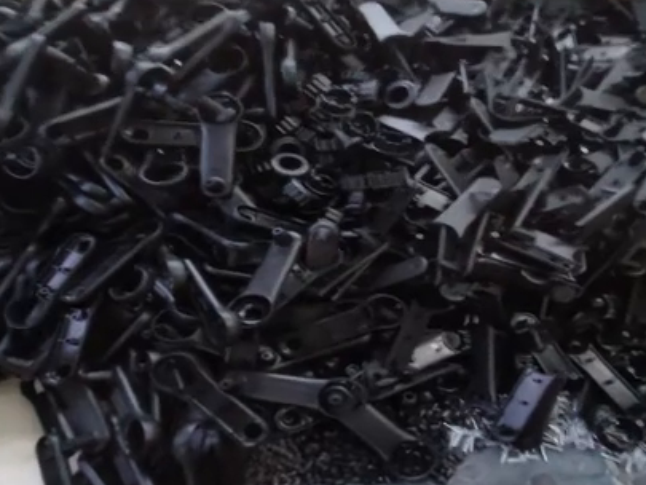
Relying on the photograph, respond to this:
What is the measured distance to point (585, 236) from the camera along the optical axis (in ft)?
1.039

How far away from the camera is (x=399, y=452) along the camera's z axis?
31.6 centimetres

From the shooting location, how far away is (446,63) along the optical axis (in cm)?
44.1

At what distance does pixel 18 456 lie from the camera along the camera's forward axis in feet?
1.207

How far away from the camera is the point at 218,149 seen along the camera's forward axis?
14.86 inches

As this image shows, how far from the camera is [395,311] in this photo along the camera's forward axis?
1.181 ft

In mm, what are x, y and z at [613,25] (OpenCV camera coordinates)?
(299, -290, 495)

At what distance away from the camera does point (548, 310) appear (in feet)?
1.179

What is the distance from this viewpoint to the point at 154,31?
418 mm

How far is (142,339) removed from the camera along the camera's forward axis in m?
0.371
